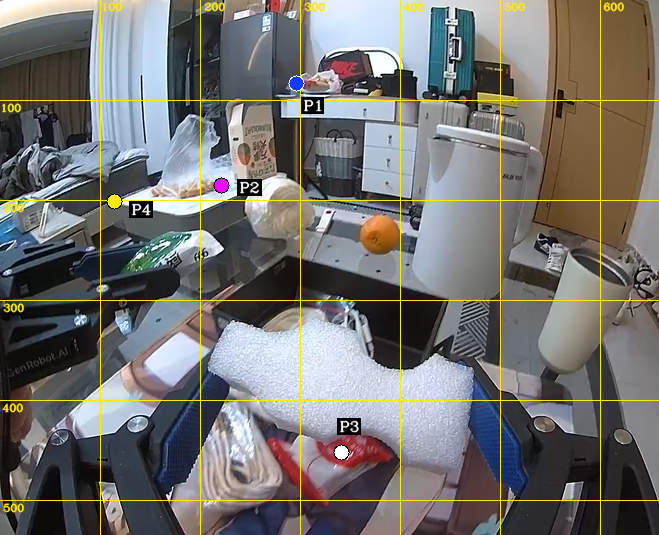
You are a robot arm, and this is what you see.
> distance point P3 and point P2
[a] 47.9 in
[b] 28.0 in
[a]
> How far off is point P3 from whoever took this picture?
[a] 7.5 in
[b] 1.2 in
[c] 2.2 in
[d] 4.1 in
[a]
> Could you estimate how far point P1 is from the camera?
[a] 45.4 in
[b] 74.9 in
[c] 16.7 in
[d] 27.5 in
[b]
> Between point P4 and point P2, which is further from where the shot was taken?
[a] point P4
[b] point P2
[a]
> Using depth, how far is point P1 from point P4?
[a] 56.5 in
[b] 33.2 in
[a]
